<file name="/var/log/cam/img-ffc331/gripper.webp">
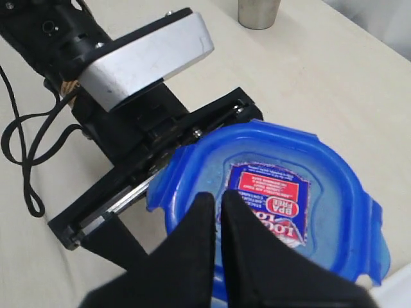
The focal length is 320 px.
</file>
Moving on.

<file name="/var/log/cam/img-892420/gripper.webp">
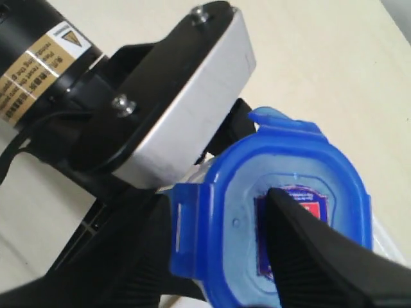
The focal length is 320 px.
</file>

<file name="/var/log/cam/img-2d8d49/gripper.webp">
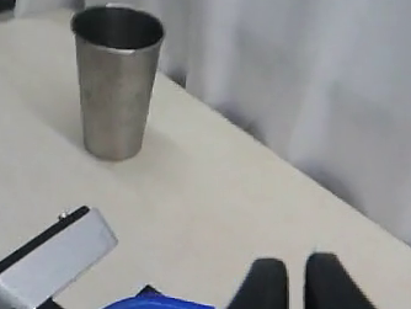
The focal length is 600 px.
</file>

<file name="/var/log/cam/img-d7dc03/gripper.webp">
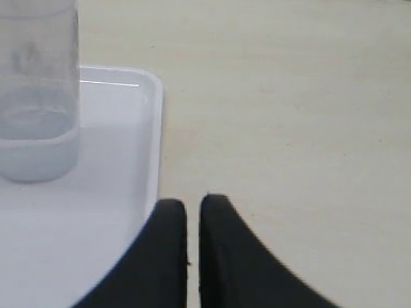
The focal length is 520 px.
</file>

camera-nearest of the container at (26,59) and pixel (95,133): The container at (26,59).
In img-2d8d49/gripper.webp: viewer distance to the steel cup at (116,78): 64.0 cm.
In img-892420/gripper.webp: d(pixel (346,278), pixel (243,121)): 9.7 cm.
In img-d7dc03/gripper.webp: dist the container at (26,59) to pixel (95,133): 13.7 cm.
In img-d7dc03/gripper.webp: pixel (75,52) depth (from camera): 32.5 cm.
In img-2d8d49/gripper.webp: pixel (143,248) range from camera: 60.9 cm.
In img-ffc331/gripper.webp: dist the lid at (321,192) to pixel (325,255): 3.0 cm.
